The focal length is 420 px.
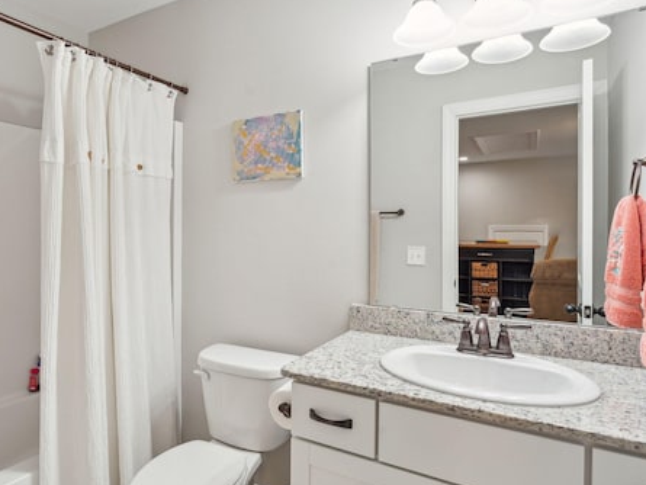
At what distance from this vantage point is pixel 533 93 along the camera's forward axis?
1476mm

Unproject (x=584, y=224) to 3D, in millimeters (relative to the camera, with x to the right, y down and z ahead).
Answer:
(799, -59, 1433)

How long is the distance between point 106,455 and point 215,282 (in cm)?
84

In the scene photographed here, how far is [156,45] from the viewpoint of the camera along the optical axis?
2.15 meters

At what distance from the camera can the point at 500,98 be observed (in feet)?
4.98

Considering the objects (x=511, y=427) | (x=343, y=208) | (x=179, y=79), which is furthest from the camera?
(x=179, y=79)

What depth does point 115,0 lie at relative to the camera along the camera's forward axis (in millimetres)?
2059

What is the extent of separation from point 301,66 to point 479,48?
2.29ft

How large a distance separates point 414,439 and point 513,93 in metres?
1.14

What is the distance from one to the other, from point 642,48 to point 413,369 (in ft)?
3.83

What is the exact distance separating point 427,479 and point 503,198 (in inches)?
36.1

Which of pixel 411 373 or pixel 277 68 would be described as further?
pixel 277 68

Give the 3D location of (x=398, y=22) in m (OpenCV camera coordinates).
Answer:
(0.28, -0.84, 1.63)

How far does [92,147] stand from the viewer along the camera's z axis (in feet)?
5.04

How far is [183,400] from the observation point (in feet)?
6.95

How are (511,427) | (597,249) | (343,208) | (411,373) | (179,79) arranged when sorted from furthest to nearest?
(179,79)
(343,208)
(597,249)
(411,373)
(511,427)

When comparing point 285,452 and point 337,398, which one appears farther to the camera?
point 285,452

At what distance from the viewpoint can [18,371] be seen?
1.99 meters

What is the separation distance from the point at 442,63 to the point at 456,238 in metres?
0.63

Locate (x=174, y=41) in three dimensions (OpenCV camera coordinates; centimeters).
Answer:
(-78, -105, 209)

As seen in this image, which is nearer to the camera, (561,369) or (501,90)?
(561,369)

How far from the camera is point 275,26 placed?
1847 mm

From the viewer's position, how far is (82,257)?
148 centimetres
